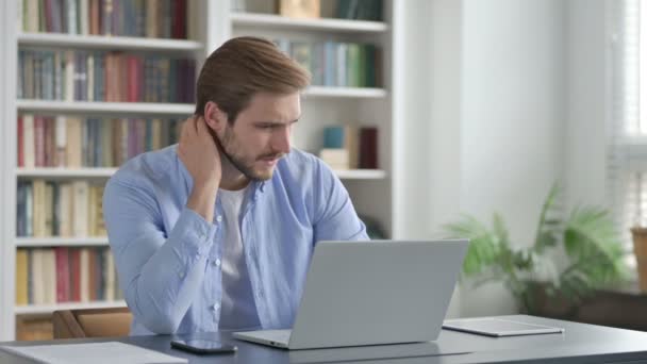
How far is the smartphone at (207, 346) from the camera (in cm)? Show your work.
Edges: (170, 343), (236, 350)
Actual span parallel to the image plane: about 11.1 cm
Span in the image = sqrt((236 - 170)^2 + (350 - 343)^2) = 66 px
Focal length: about 2160 px
Distance = focal length * actual span / span in the image = 2160 * 11.1 / 66 = 363.3 cm
